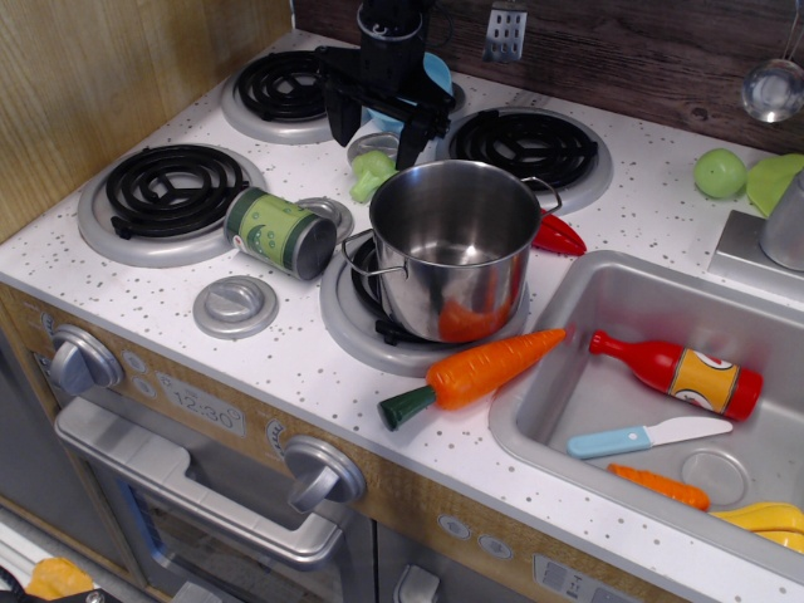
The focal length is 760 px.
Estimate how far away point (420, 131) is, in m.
0.513
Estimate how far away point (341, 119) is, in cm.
53.9
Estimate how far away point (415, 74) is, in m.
0.513
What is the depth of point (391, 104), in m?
0.521
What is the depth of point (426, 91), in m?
0.505
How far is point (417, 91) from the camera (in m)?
0.504
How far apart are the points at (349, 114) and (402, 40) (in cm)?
9.9
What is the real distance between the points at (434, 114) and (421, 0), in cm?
8.9
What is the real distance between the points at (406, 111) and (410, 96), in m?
0.019
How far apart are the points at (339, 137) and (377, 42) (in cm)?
10.4
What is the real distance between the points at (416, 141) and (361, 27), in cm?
8.8
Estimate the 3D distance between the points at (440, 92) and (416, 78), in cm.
2.0
